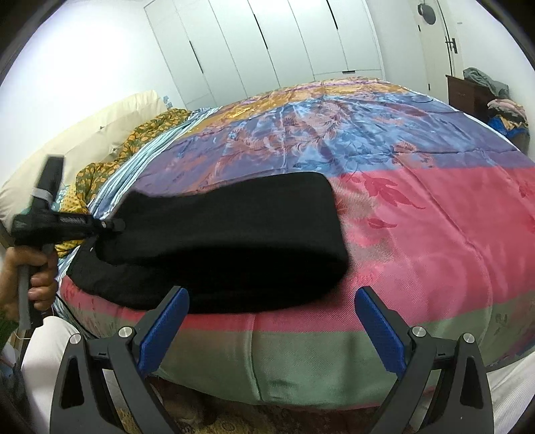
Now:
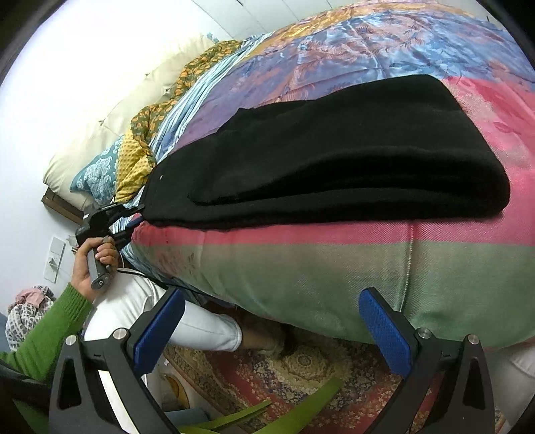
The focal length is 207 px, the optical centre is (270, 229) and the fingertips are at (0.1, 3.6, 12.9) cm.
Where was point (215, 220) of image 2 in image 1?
[124, 296]
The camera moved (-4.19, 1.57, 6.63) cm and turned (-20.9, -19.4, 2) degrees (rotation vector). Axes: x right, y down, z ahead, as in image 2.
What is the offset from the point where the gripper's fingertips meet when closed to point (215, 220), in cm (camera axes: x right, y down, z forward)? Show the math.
In image 1: (124, 296)
Lens distortion: too large to triangulate
Depth ≈ 22.7 cm
Right of the camera ≈ -6.2 cm
Down from the camera ≈ -1.0 cm
Offset = (right, down, depth) − fingertips = (-6.2, -1.0, 22.7) − (0.1, 3.6, 12.9) = (-6.3, -4.6, 9.8) cm
Between the fingers? no
